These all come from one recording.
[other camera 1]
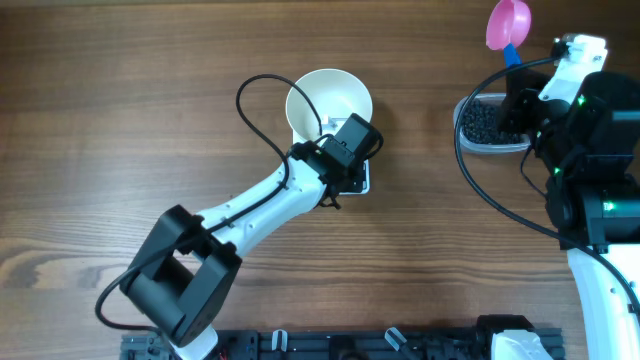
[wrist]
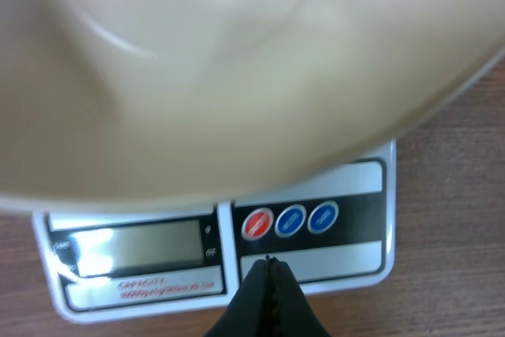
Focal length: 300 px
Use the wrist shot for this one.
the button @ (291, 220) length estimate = 0.6 in.
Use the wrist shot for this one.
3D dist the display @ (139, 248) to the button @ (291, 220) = 2.6 in.
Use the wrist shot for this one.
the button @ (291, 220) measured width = 0.4 in.
